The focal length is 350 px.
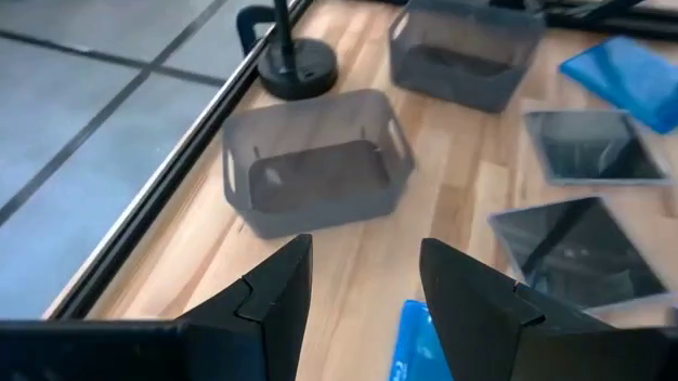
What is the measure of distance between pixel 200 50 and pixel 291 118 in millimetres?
2064

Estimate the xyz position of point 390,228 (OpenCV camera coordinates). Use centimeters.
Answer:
(6.1, 4.5, 41.4)

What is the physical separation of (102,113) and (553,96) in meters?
2.100

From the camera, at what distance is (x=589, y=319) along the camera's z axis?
6.1 centimetres

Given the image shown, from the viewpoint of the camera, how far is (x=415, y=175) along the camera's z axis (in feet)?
1.501

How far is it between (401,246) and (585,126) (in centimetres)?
32.7

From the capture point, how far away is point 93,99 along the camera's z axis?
1.941 meters

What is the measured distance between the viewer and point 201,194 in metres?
0.457

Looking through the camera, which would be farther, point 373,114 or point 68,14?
point 68,14

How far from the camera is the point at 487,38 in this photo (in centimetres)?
56.5

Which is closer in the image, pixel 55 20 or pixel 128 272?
pixel 128 272

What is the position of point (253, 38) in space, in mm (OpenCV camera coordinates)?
(-157, -282, 651)

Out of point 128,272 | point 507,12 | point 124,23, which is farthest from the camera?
point 124,23

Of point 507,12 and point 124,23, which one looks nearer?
point 507,12

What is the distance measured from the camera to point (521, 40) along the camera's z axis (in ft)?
1.756

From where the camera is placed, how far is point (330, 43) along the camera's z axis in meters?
0.642

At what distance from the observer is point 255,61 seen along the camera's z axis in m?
0.590

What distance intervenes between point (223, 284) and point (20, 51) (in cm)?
286.3

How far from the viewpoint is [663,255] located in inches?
14.78

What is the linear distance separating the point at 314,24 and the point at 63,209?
4.812 feet

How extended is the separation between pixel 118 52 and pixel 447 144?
2.442 m

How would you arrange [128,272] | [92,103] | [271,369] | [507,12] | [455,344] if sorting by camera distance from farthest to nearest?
1. [92,103]
2. [507,12]
3. [128,272]
4. [455,344]
5. [271,369]

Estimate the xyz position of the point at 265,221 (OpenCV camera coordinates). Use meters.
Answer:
(-0.078, 0.033, 0.376)
